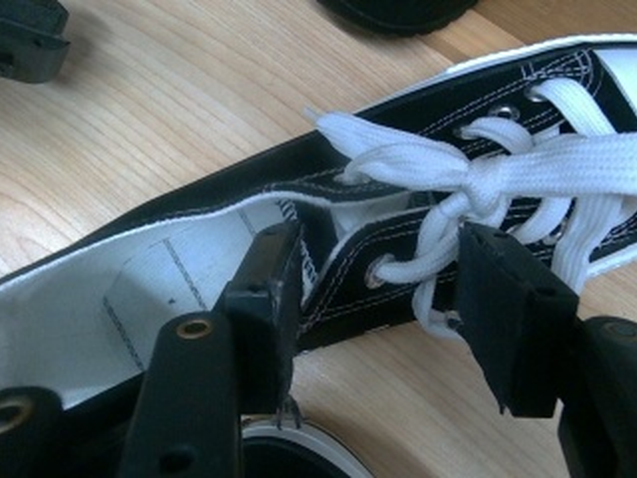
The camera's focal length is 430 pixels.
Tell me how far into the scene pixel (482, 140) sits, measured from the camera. 139 mm
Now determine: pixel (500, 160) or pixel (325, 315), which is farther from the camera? pixel (325, 315)
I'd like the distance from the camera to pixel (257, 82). 199 mm
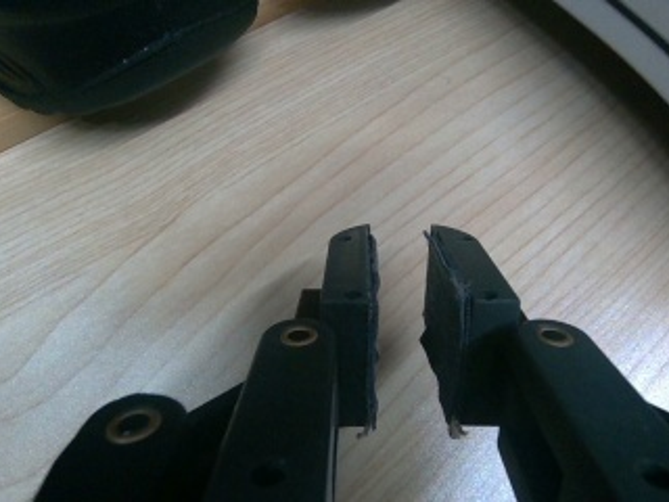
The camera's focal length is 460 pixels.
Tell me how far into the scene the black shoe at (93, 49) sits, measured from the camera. 113 mm
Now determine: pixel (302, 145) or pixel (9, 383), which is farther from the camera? pixel (302, 145)
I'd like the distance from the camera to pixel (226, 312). 125 mm
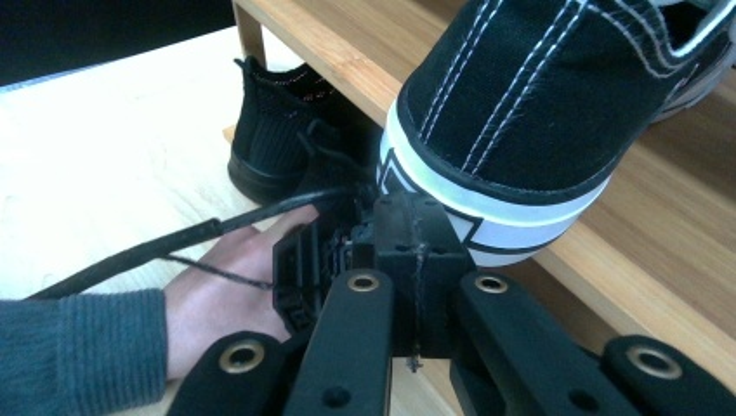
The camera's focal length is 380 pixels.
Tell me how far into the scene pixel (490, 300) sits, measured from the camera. 68 mm
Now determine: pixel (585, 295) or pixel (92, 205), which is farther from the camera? pixel (92, 205)
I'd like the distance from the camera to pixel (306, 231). 203 mm
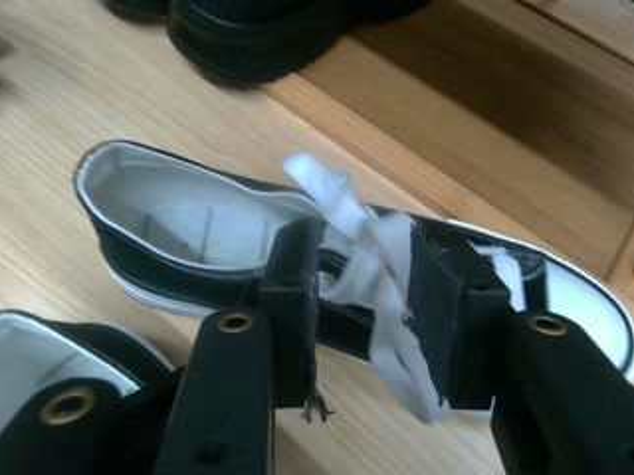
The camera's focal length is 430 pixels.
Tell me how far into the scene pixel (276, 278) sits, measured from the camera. 79 mm
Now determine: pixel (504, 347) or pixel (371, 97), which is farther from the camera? pixel (371, 97)
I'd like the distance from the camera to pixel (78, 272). 221 mm
